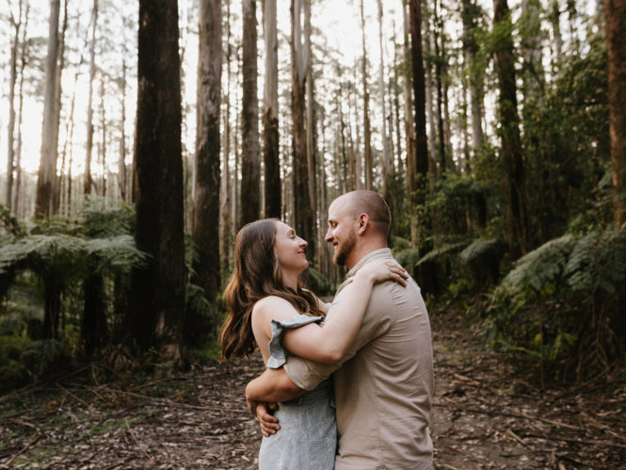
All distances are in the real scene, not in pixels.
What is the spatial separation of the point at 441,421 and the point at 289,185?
4146cm

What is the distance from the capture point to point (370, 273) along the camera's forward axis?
5.29 ft

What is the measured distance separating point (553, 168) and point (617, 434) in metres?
5.39

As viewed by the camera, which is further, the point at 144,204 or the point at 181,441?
the point at 144,204

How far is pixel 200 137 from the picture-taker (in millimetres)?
8570

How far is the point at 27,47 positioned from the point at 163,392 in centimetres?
2871

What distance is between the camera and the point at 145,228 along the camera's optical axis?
18.5 ft

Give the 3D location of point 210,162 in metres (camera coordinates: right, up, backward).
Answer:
(-1.92, 1.36, -8.32)

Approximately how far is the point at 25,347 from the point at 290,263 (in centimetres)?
481

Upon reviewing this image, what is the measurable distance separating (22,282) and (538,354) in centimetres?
634

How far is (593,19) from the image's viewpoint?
23.1 ft

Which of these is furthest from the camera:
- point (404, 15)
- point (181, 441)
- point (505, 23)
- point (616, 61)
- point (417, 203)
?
point (404, 15)

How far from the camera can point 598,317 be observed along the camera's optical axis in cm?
485

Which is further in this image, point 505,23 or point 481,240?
point 481,240

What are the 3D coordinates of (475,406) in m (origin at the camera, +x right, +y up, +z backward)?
(1.79, -1.88, -4.85)

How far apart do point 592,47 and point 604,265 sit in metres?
4.55

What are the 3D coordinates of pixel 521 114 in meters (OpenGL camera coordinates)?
(4.10, 2.36, -8.68)

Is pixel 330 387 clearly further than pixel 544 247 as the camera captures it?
No

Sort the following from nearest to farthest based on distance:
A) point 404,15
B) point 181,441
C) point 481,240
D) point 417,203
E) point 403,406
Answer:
point 403,406, point 181,441, point 481,240, point 417,203, point 404,15

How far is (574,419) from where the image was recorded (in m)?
4.16

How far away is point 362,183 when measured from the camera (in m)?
45.6

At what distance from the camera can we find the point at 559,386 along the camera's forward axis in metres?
4.98

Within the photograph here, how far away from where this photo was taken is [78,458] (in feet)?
11.7
